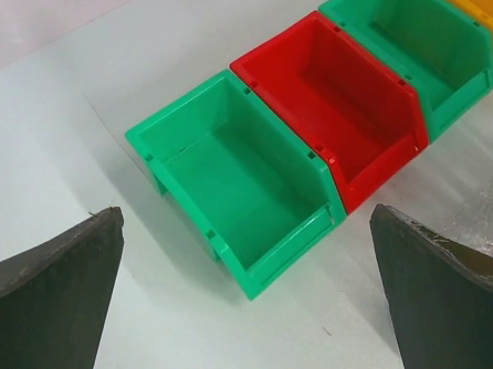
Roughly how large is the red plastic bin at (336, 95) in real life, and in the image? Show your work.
Real size ≈ 18.5 cm
Edge pixels: (284, 31), (396, 170)
Size in the image = √((396 − 284)² + (170 − 31)²) = 179 px
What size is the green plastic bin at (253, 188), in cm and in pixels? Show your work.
Real size ≈ 18.8 cm
Edge pixels: (177, 99), (304, 252)
Size in the image = √((304 − 177)² + (252 − 99)²) = 199 px
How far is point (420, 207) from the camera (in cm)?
44.8
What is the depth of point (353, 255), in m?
0.425
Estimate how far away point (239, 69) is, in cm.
42.6
